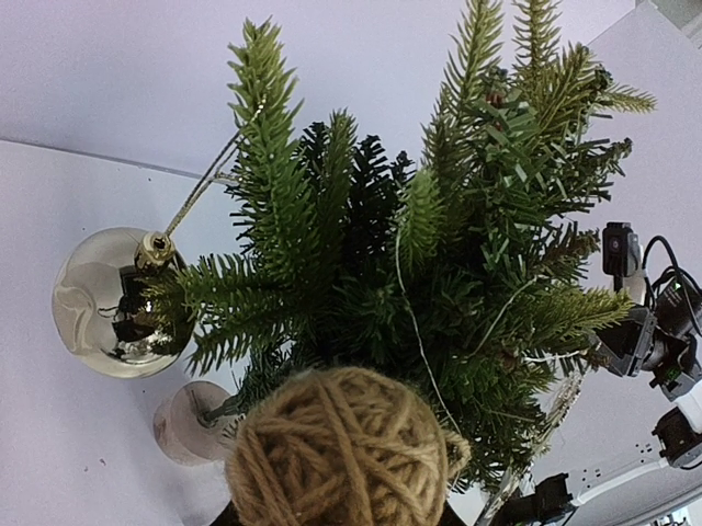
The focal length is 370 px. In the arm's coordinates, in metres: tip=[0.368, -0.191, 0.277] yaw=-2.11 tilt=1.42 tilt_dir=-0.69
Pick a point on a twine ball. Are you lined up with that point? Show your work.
Twine ball: at (341, 449)
Going straight down, the gripper lands at: (107, 511)
Error right in the image ≈ -0.018 m (as if seen from straight overhead; perspective puts the point's pixel right of the landing spot)
Error up in the image ≈ -0.012 m (as if seen from straight overhead; perspective puts the point's pixel above the landing spot)
Image right, in the arm's axes = (cos(yaw), sin(yaw)) = (cos(-2.11), sin(-2.11)) = (-0.513, -0.858)
Image up, in the arm's axes = (-sin(yaw), cos(yaw)) = (0.858, -0.513)
Move = error right × image right + error up × image up = -0.018 × (-0.513, -0.858) + (-0.012) × (0.858, -0.513) = (-0.001, 0.022) m
Goal = tip + move = (0.368, -0.191) + (-0.001, 0.022) = (0.367, -0.169) m
Distance to move = √((-0.001)² + 0.022²) = 0.022 m
Lined up (within 0.02 m)? 0.022 ≥ 0.02, so no
